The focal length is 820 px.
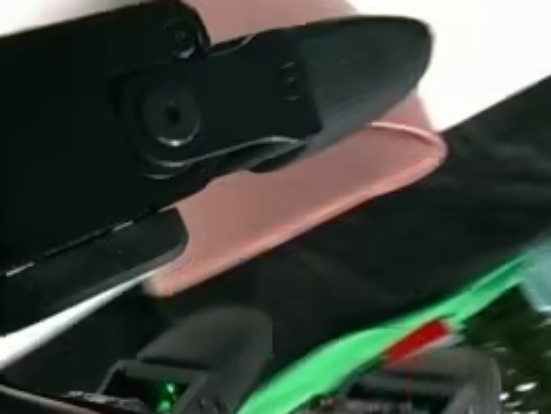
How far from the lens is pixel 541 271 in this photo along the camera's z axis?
1.06 m

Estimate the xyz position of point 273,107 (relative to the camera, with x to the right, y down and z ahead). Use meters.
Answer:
(0.000, -0.011, 0.096)

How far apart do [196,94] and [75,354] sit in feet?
3.00

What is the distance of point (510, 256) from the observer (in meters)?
1.03

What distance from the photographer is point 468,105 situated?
696 mm

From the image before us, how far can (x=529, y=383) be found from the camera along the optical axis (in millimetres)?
3794

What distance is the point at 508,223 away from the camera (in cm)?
102.8

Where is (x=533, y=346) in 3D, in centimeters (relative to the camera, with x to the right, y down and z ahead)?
(119.0, 64.2, 367.5)

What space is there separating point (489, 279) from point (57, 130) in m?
1.00

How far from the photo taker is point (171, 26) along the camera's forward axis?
92 millimetres

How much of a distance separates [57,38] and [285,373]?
2.965ft

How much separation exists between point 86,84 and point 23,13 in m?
0.22

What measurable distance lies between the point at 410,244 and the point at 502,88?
13.81 inches

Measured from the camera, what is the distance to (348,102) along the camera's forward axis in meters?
0.10

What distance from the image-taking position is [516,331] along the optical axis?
3.67m

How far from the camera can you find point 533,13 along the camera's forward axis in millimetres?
576

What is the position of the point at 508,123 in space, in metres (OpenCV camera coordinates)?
(0.301, -0.107, 1.048)
